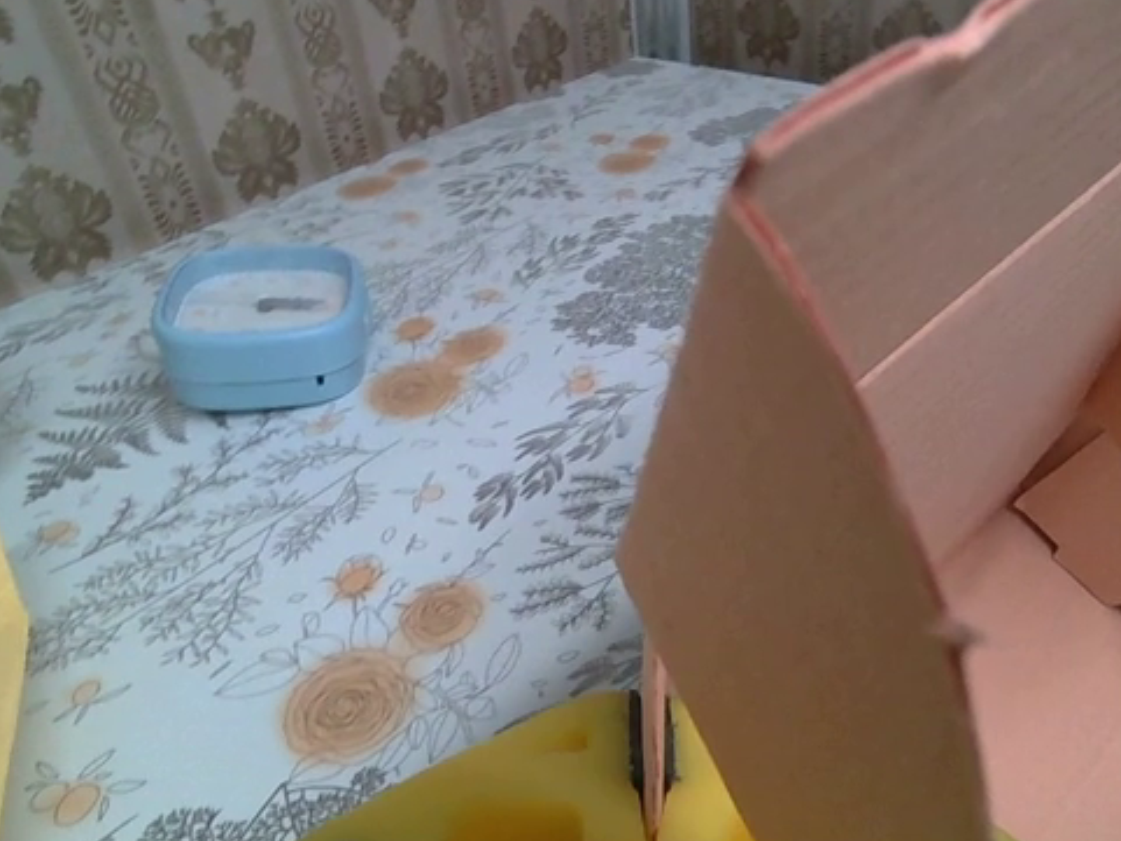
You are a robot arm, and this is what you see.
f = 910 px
Taking the paper box at x=942, y=644 as reference, does the alarm clock lie to the right or left of it in the picture?
A. right
B. left
Answer: B
Does sliding the paper box at x=942, y=644 across to the alarm clock bring it closer to the camera or take it farther from the camera?
A. closer
B. farther
Answer: B
Select up or down. In the frame, which way is the paper box at x=942, y=644 from the alarm clock?
A. up
B. down
Answer: B
is a 0.22 meters opening between the fingers too small for the alarm clock?
A. No
B. Yes
Answer: A
